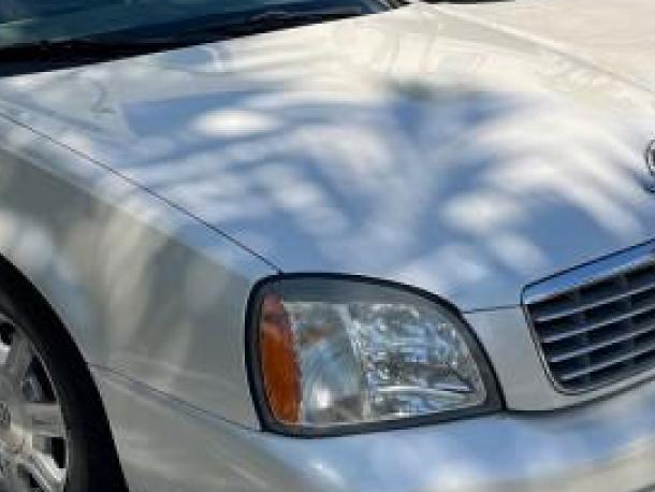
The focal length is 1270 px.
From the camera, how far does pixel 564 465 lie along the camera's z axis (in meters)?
2.39

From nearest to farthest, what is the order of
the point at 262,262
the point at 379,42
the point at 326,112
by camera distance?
the point at 262,262 → the point at 326,112 → the point at 379,42

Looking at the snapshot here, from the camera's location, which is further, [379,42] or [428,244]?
[379,42]

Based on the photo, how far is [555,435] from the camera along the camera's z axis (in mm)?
2415

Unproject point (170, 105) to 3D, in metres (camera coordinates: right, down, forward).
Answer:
(-0.36, -0.32, 2.87)

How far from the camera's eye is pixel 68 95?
2.90 meters

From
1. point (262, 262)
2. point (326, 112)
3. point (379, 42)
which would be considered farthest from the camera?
point (379, 42)

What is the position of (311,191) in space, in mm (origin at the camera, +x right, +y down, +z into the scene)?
(-32, -109, 2536)

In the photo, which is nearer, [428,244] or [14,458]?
[428,244]

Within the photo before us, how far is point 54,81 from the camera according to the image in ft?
9.76

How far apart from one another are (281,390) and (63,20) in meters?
1.46

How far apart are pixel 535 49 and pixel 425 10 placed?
1.59 feet

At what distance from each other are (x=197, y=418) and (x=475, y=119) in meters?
1.00

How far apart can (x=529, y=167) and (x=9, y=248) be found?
111cm

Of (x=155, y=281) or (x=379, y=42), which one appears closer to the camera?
(x=155, y=281)

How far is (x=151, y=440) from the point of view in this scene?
8.10 feet

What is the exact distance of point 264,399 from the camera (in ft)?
7.59

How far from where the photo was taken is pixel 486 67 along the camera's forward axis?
3341 mm

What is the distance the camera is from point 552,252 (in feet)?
8.16

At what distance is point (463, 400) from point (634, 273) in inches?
18.3

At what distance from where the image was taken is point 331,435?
231cm

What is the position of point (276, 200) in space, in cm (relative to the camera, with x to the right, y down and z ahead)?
(-10, -9, 250)

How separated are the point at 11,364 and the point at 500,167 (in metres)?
1.16
